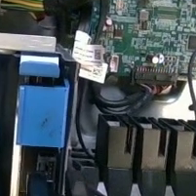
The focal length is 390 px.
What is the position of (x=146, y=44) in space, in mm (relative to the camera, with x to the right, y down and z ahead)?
(37, -42, 308)

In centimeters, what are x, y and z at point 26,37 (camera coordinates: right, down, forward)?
(-2.9, -2.5, 15.7)

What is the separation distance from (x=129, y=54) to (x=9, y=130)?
0.136 metres

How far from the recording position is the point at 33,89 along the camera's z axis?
0.529ft

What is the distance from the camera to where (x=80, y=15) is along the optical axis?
248mm

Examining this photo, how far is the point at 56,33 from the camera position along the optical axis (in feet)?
0.929

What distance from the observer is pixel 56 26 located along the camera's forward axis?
0.280 m

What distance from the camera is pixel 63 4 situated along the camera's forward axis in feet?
0.733

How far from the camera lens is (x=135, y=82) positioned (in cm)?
30.9

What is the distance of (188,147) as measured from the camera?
9.79 inches

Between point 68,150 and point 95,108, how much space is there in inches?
5.37

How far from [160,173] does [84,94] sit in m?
0.091

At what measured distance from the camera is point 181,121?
27.2 cm

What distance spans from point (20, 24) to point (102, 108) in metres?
0.091

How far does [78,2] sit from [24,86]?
0.085m

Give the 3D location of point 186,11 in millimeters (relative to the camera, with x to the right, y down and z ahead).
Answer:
(67, -67, 308)

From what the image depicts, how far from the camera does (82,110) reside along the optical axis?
1.028 feet

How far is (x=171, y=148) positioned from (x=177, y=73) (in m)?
0.085
